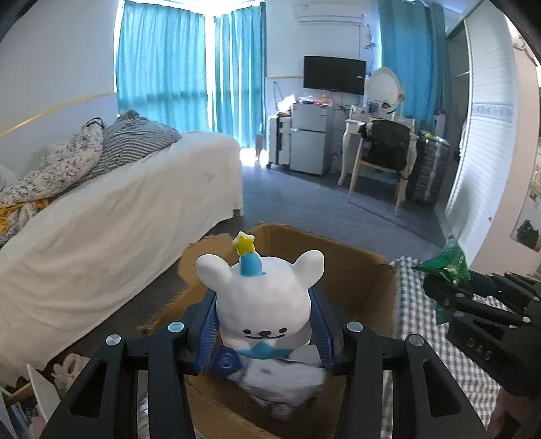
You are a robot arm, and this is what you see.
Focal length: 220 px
- the surface at <338, 196> distance from viewpoint: 6.5 ft.
- the white squishy bear toy at pixel <264, 300> camera distance: 0.3 ft.
- the surface at <338, 196> to the white squishy bear toy at pixel <264, 300> dist: 6.6 ft.
- the surface at <327, 286> depth from viewpoint: 1.3 ft.
- the surface at <148, 236> observed depth: 2.9 ft.
